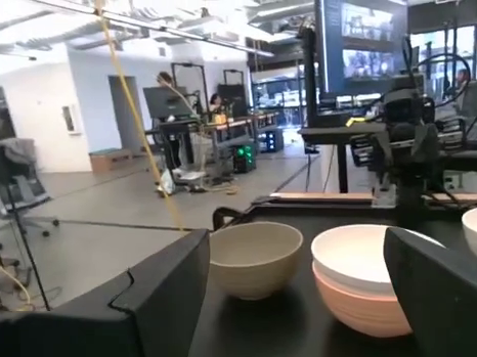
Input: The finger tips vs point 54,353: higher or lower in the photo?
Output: higher
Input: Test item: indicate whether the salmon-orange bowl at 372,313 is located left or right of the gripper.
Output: right
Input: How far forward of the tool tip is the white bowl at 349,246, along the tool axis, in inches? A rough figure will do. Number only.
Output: 12
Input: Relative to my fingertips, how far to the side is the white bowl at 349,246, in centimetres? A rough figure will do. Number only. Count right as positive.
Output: 10
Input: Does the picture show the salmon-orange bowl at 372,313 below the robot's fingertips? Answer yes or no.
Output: yes
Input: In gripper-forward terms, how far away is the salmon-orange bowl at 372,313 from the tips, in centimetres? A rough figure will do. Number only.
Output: 17
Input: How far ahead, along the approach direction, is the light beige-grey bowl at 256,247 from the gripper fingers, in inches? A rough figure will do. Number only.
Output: 15
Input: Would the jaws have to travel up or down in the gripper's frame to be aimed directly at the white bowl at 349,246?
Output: down
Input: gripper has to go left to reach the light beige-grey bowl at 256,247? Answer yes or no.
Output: yes
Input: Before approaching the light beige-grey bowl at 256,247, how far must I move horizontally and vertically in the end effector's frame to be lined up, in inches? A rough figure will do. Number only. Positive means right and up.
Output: -1, -9
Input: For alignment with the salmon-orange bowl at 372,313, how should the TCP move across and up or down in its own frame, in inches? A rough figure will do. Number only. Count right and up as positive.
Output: 4, -7
